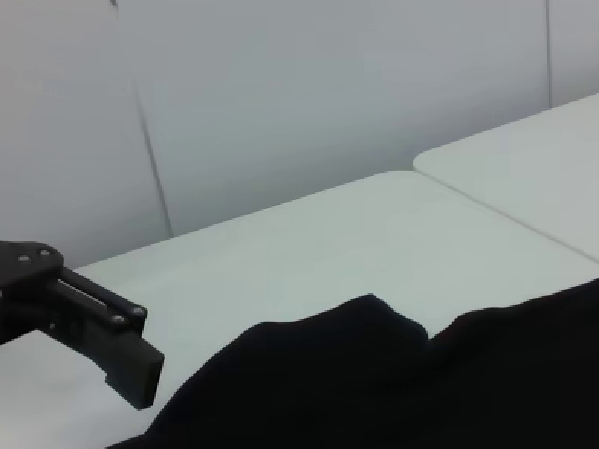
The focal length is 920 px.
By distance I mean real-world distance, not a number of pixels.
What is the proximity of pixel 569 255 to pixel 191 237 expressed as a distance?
0.296m

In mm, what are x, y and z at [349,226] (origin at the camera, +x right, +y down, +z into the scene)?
(38, 2, 712)

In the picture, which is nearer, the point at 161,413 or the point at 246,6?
the point at 161,413

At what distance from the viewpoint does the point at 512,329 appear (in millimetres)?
535

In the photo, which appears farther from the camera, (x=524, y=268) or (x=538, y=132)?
(x=538, y=132)

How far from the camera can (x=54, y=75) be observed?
0.737 meters

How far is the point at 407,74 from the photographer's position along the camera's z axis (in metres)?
0.847

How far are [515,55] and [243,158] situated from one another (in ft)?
0.911

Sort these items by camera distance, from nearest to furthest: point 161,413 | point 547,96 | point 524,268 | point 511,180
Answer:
1. point 161,413
2. point 524,268
3. point 511,180
4. point 547,96

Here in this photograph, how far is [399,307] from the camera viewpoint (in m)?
0.586

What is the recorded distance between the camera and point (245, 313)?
61.4cm

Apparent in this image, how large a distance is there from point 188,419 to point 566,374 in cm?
20.1

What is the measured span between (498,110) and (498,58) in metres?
0.050

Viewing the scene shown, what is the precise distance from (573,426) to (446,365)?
3.27 inches

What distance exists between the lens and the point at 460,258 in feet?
2.079

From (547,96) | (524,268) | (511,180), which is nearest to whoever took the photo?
(524,268)

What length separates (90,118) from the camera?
0.758 meters

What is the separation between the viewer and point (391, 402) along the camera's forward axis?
0.486m

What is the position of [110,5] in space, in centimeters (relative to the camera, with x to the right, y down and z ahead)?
(-14.9, -17.2, 73.3)

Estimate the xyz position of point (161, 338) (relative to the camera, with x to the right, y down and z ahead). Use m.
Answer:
(-0.091, 0.075, 0.603)

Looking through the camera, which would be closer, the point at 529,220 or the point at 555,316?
the point at 555,316

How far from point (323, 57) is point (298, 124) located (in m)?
0.062

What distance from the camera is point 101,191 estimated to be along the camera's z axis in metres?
0.781
